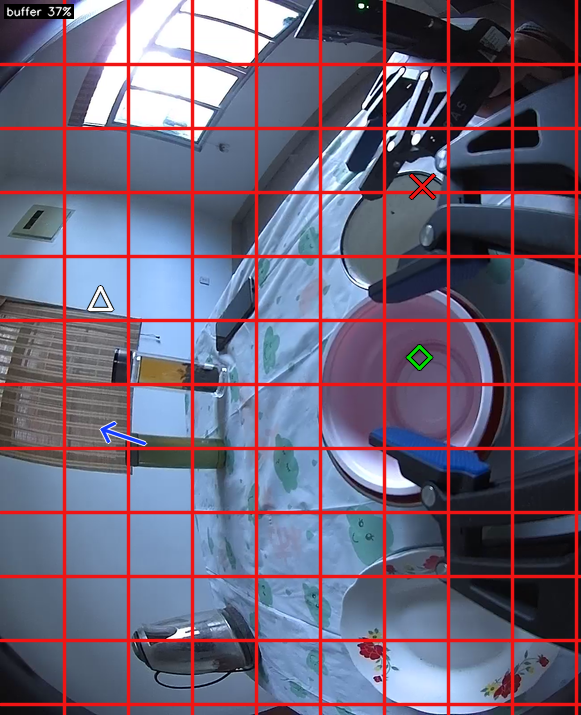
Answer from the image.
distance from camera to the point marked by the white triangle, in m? It's roughly 1.690 m from the lens.
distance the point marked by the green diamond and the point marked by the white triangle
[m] Best guess: 2.355 m.
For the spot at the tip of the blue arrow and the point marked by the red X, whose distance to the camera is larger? That would be the spot at the tip of the blue arrow.
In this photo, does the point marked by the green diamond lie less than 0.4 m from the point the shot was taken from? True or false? true
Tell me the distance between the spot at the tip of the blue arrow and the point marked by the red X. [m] Best guess: 1.944 m.
